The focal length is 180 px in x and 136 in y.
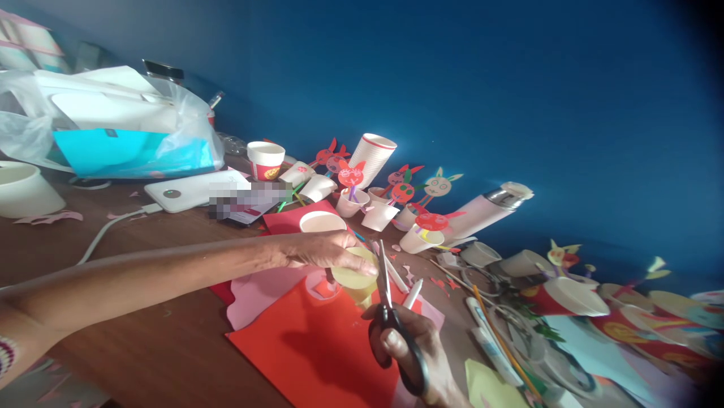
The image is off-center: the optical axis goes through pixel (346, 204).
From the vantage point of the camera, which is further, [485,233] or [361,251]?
[485,233]

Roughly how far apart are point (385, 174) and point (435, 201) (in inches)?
5.72

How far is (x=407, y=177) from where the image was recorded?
1.307 feet

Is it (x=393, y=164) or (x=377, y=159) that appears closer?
(x=377, y=159)

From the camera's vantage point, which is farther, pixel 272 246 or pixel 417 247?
pixel 417 247

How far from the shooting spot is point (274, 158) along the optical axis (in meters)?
0.396

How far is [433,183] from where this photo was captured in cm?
39.9

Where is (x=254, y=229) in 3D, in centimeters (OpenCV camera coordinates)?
(-16.9, 6.2, 32.5)

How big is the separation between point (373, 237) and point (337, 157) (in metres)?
0.265

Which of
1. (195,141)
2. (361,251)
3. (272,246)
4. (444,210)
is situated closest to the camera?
(272,246)

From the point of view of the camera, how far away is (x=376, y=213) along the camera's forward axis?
38.2 cm

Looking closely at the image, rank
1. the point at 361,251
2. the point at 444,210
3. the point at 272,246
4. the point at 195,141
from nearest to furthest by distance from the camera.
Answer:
the point at 272,246 → the point at 361,251 → the point at 195,141 → the point at 444,210

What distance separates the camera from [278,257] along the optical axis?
175mm

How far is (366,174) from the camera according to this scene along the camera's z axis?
0.384 meters

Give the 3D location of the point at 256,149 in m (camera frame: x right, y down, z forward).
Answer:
(-0.189, -0.150, 0.368)

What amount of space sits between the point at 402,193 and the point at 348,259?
0.279m

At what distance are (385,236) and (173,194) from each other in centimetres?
41.2

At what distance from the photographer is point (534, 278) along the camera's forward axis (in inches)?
18.02

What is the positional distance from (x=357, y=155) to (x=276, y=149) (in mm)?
181

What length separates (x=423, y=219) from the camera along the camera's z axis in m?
0.323

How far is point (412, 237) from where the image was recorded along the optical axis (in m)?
0.369

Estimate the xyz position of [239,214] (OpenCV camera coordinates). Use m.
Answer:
(-0.194, 0.026, 0.320)

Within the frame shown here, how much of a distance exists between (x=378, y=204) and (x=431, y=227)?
12.2 centimetres
